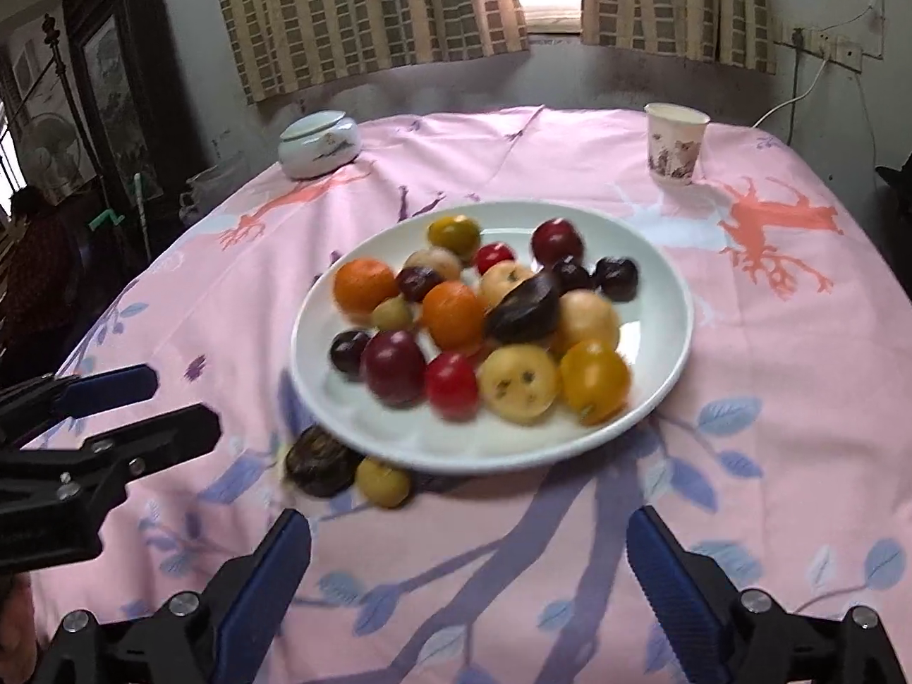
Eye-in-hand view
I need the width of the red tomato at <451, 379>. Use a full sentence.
The estimated width of the red tomato at <451, 379> is 27 mm.
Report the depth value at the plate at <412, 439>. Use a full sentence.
The z-distance from the camera to the plate at <412, 439> is 231 mm.
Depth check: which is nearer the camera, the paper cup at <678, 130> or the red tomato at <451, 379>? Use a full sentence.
Of the paper cup at <678, 130> and the red tomato at <451, 379>, the lower depth value goes to the red tomato.
